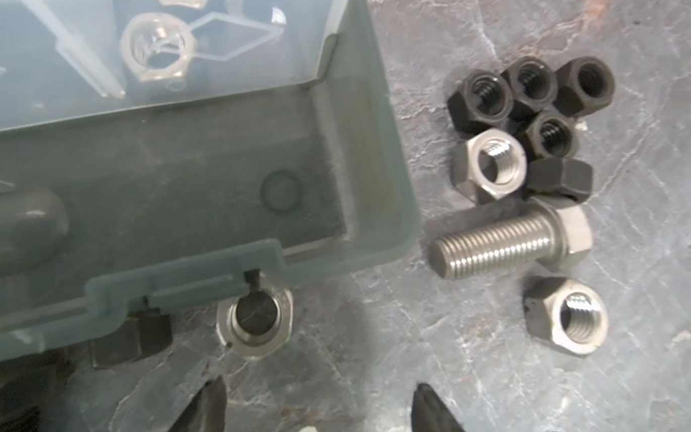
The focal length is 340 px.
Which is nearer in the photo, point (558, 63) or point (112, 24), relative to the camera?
point (112, 24)

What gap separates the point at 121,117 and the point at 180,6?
5.7 centimetres

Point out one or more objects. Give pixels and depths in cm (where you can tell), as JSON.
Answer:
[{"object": "box", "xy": [394, 169]}, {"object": "silver screw", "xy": [505, 242], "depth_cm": 12.4}, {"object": "silver nut", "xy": [568, 315], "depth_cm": 13.9}]

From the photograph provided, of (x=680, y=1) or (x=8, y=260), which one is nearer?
(x=8, y=260)

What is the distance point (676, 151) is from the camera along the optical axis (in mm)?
167

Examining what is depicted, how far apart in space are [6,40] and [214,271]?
69 millimetres

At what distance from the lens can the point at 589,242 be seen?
0.122m

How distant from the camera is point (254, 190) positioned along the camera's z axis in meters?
0.120

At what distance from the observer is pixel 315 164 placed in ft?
0.414

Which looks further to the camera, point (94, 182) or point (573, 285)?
point (573, 285)

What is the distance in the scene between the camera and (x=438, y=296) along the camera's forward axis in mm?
132

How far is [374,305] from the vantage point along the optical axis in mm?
126

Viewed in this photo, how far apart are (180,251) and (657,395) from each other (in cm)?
19.1

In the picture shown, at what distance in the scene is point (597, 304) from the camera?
13.2 centimetres

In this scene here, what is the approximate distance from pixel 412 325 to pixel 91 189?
0.399 feet

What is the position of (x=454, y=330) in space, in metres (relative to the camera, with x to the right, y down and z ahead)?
(0.040, 0.040, 0.132)

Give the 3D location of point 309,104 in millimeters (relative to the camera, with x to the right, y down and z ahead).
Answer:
(-14, -40, 128)

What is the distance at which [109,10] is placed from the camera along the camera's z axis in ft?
0.233
